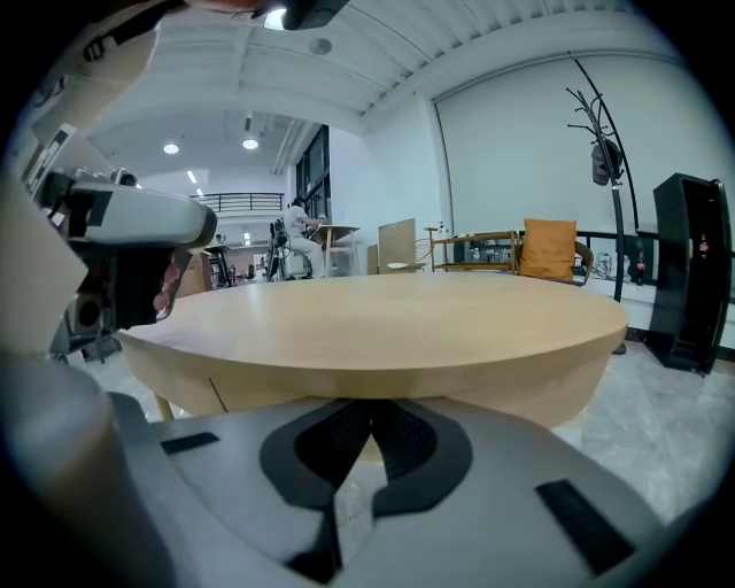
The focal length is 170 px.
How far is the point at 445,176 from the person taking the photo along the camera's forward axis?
5.268 feet

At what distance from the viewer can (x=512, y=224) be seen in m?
1.246

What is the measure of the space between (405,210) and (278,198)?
577.1 cm

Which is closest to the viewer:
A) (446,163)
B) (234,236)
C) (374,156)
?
(446,163)

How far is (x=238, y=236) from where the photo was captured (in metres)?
5.057

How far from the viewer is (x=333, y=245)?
9.151 feet

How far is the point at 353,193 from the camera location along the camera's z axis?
2681 mm

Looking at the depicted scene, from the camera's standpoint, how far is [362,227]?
2.649 m

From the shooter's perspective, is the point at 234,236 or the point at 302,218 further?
the point at 234,236

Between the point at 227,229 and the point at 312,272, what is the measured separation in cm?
512.2

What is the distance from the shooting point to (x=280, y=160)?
4595mm

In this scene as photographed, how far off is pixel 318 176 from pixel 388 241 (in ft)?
11.320

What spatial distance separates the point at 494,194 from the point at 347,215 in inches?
90.45

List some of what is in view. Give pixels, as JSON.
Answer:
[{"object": "coat stand", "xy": [600, 137]}, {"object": "black cabinet", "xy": [691, 269]}, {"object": "orange chair", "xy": [549, 253]}]

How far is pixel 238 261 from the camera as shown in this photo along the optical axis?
4.807 meters

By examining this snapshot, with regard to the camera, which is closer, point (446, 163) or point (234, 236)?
point (446, 163)

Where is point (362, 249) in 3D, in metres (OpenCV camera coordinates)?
(-0.079, -0.767, 2.735)

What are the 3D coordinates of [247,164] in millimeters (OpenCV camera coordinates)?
(-4315, -4792, 4628)
